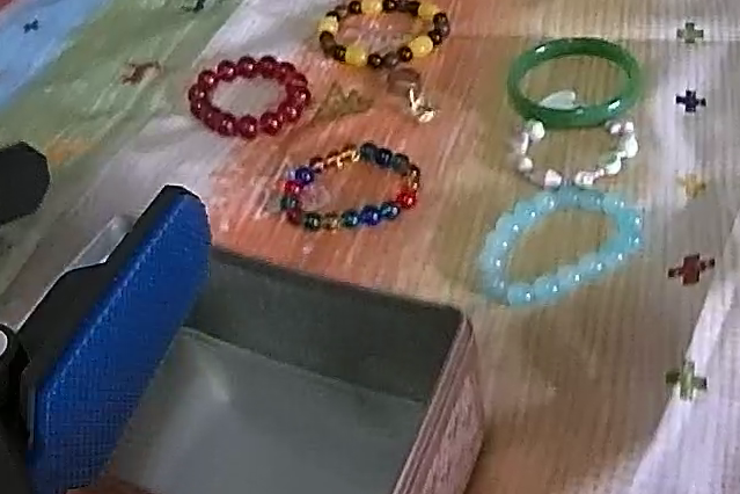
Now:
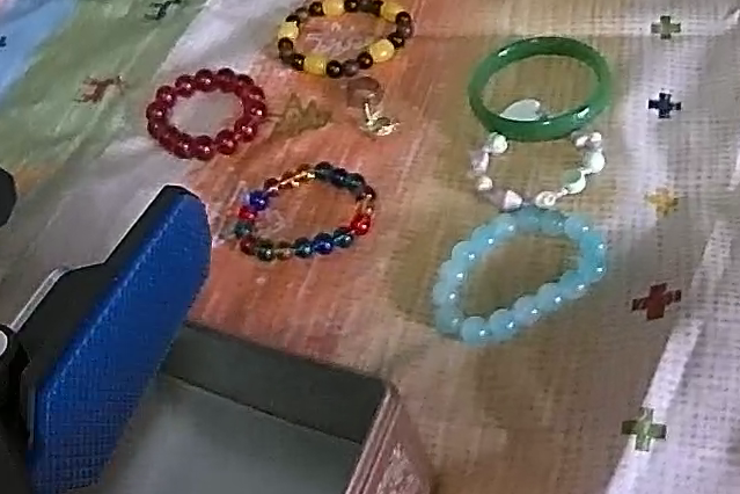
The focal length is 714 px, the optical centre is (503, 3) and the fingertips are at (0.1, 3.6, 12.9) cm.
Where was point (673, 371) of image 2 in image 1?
[711, 329]
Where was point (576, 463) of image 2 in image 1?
[623, 412]
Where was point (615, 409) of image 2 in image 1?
[658, 364]
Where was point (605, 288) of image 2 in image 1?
[642, 258]
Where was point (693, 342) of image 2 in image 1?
[727, 304]
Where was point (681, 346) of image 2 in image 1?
[717, 307]
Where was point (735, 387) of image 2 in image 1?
out of view
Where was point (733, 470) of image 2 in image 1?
out of view
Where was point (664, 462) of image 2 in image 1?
[706, 411]
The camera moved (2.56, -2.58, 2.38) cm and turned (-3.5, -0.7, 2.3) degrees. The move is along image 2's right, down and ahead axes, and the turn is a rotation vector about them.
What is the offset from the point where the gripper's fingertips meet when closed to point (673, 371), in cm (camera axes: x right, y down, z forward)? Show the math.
In image 1: (711, 329)
Lens distortion: too large to triangulate
Depth ≈ 22.6 cm
Right of the camera ≈ 6.1 cm
Down from the camera ≈ 13.1 cm
From the fingertips = (right, down, depth) - fingertips = (6.1, 13.1, 22.6) - (0.1, 3.6, 12.9) = (6.0, 9.5, 9.7) cm
Is that point where the fingertips would close? no
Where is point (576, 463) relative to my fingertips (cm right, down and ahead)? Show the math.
In image 1: (623, 412)
Lens distortion: too large to triangulate
Depth ≈ 20.3 cm
Right of the camera ≈ 2.4 cm
Down from the camera ≈ 15.4 cm
From the fingertips = (right, down, depth) - fingertips = (2.4, 15.4, 20.3) - (0.1, 3.6, 12.9) = (2.3, 11.8, 7.4) cm
Is that point where the fingertips would close? no
